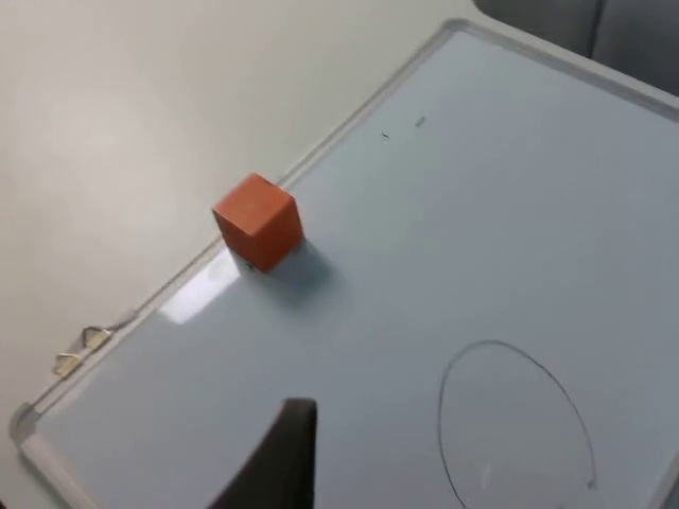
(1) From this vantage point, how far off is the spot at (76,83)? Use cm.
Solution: It's roughly 71.1 centimetres from the lens.
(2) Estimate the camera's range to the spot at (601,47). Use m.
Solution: Maybe 0.733 metres.
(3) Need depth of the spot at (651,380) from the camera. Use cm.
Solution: 46.6 centimetres.
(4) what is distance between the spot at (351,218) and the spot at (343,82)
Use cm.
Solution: They're about 18.8 centimetres apart.
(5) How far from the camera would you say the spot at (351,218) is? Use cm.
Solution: Somewhere near 57.0 centimetres.
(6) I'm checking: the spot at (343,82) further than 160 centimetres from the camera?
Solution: no
